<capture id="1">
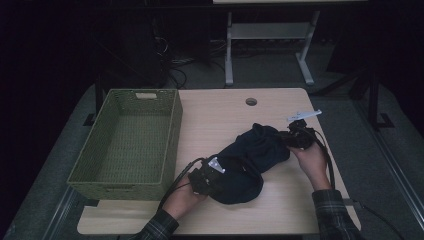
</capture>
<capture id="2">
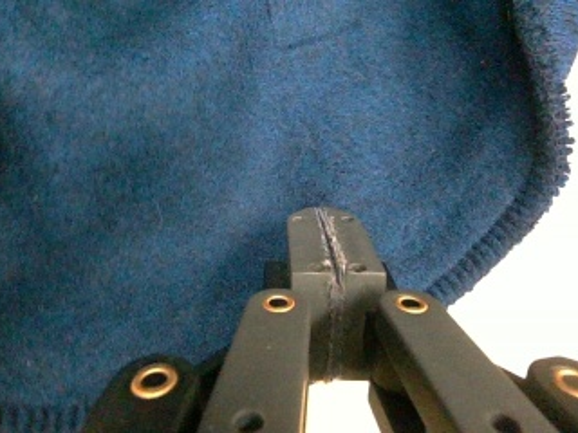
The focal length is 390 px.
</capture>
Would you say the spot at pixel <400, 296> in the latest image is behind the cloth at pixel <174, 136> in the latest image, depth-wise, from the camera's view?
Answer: No
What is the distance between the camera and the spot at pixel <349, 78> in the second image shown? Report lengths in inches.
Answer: Approximately 4.9 inches
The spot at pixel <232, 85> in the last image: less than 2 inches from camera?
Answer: No
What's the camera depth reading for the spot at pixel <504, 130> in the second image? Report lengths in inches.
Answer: Approximately 5.2 inches
